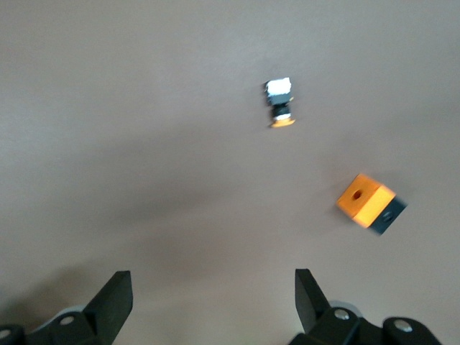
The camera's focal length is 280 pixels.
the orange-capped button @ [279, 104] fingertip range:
0.362 m
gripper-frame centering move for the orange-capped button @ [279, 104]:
right: 0.095 m, then up: 0.140 m
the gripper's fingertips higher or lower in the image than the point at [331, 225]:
lower
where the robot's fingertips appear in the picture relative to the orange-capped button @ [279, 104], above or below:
below
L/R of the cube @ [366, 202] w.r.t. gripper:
right
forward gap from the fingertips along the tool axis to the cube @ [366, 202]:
0.305 m
